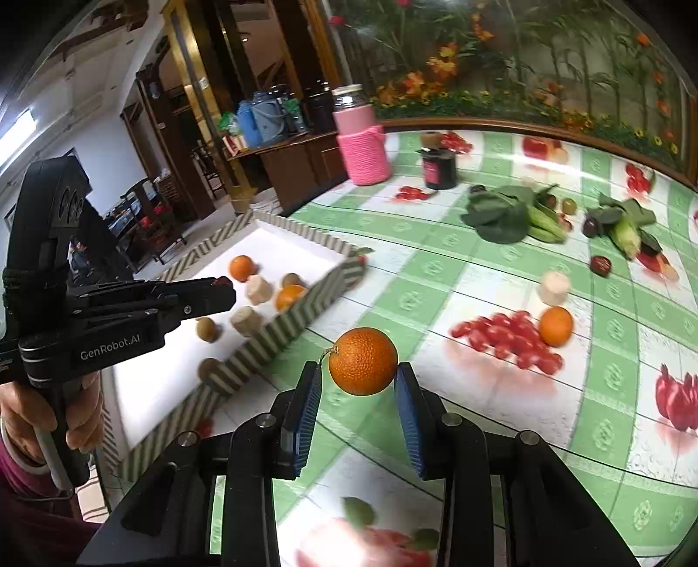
What depth would a depth sensor at the camera report for point x=275, y=162? Report lengths in cm. Reply in plain English. Answer: Point x=275, y=162 sits 142.7 centimeters from the camera.
What depth would a depth sensor at the camera report for point x=213, y=344? Report lengths in cm. Reply in plain English. Answer: Point x=213, y=344 sits 24.3 centimeters from the camera.
What depth would a depth sensor at the camera report for point x=562, y=178? Report lengths in cm. Reply in plain English. Answer: Point x=562, y=178 sits 32.0 centimeters from the camera.
